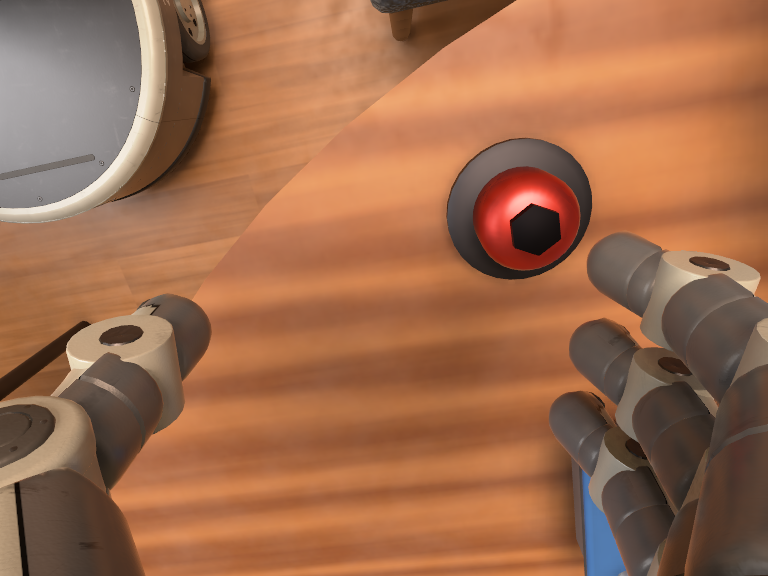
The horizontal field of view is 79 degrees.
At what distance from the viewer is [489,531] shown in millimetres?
364

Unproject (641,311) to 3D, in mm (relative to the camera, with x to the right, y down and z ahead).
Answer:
(70, 6, 128)

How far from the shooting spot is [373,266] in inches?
11.15

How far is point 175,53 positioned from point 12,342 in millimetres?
933

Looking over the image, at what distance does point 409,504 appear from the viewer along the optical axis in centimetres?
35.6

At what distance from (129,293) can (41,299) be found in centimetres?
22.7

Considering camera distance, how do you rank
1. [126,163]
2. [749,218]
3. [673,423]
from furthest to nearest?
1. [126,163]
2. [749,218]
3. [673,423]

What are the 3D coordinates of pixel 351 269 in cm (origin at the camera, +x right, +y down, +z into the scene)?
(-2.0, -1.1, 28.4)

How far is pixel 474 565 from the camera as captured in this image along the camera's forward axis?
14.91 inches

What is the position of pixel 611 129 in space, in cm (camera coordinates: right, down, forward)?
(12.1, -8.4, 24.9)

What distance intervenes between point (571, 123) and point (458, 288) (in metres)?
0.110

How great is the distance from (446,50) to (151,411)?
0.213m

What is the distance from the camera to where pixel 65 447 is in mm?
87

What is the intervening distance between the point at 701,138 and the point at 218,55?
0.928m

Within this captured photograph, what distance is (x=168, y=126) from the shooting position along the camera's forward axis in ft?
2.595

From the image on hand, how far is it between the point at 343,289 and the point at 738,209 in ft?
0.756

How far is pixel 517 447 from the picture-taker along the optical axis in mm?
332

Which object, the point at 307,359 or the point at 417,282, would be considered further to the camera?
the point at 307,359

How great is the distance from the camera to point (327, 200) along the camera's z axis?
26.9 centimetres

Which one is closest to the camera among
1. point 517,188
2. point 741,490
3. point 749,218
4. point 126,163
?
point 741,490

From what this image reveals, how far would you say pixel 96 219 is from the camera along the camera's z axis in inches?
42.12

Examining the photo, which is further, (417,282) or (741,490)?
(417,282)
